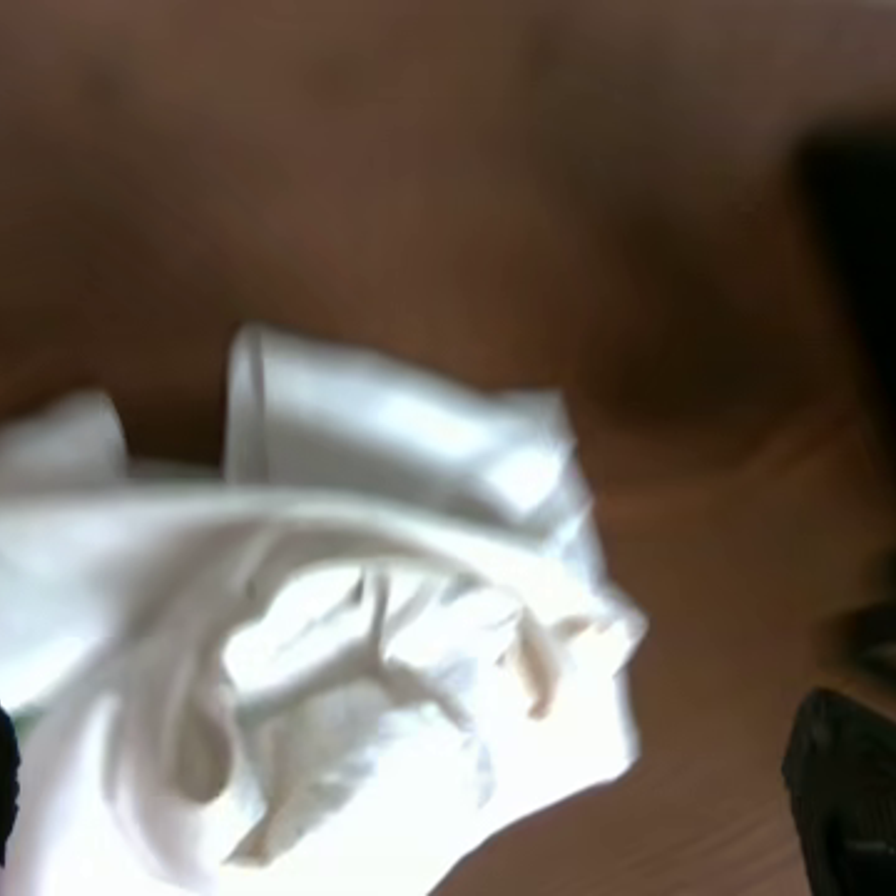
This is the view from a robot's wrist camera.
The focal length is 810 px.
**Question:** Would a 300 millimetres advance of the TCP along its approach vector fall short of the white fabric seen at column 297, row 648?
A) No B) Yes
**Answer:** A

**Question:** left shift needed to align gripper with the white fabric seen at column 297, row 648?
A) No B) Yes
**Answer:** B

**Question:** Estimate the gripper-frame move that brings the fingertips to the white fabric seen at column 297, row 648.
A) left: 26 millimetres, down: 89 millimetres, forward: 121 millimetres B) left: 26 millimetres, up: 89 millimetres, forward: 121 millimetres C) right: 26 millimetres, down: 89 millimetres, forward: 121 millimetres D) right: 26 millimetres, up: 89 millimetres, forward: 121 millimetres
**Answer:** A

